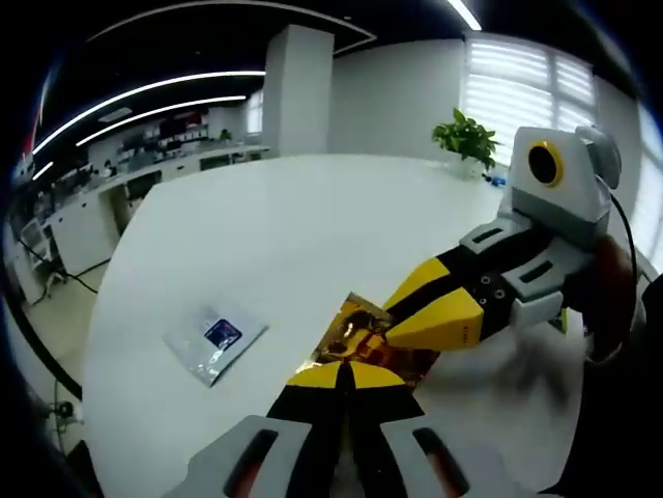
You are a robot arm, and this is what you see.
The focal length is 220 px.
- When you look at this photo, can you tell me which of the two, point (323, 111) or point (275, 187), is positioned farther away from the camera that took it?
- point (323, 111)
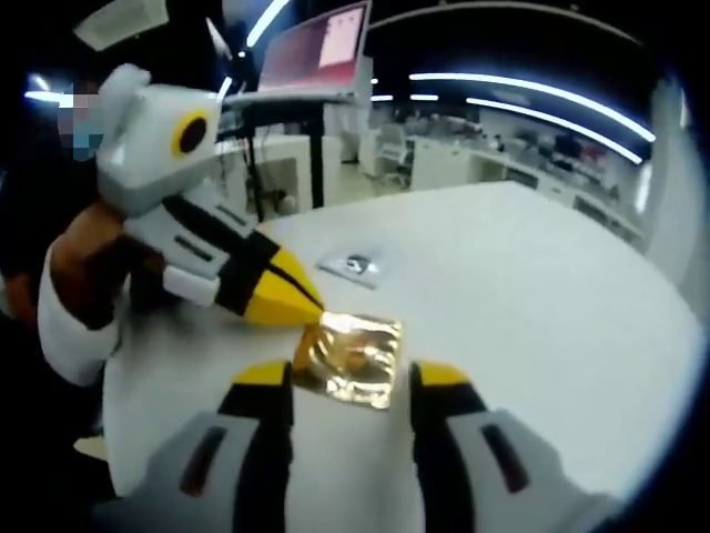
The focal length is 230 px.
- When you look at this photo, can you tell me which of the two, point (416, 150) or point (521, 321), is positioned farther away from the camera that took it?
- point (416, 150)
